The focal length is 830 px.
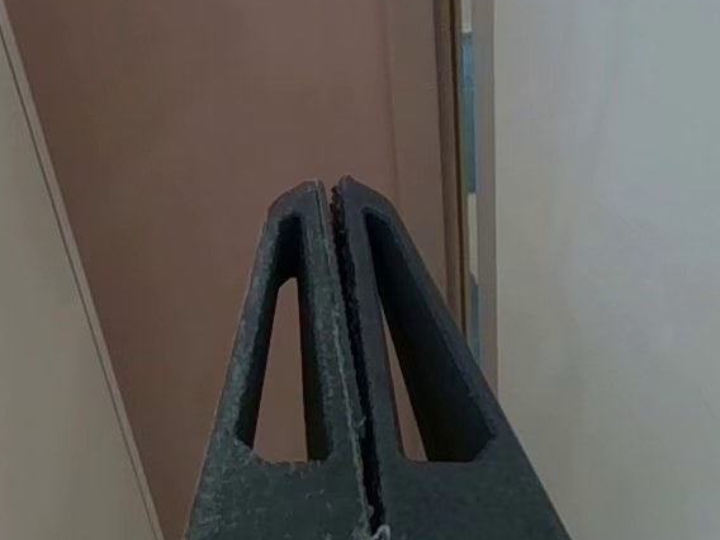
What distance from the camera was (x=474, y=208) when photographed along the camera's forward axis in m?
0.594

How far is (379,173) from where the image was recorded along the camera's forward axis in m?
0.639

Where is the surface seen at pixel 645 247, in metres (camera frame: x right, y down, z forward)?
(0.204, -0.017, 0.626)

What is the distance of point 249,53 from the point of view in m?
0.577

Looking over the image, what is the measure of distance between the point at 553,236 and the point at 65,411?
35.7 cm

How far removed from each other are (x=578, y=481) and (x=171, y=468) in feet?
1.203

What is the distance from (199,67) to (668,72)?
1.032ft

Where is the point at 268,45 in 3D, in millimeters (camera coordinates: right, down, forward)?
(-66, -159, 575)

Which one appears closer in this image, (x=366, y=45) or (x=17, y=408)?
(x=17, y=408)

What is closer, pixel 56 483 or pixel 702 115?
pixel 56 483

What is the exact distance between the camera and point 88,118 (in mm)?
585

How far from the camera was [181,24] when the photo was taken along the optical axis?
22.00 inches

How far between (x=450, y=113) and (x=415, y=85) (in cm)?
3.9

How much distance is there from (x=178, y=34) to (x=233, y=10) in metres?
0.043

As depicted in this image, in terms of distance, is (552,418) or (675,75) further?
(552,418)

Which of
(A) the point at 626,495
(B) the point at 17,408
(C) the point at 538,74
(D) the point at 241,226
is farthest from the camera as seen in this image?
(A) the point at 626,495

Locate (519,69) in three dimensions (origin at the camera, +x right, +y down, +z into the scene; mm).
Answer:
(100, -130, 543)

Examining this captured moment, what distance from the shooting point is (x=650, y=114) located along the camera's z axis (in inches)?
22.53

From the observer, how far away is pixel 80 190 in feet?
2.018

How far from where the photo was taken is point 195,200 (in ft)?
2.072

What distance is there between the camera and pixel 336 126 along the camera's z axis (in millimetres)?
615

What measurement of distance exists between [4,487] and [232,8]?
346mm

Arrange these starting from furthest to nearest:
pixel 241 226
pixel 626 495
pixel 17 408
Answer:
pixel 626 495 > pixel 241 226 > pixel 17 408
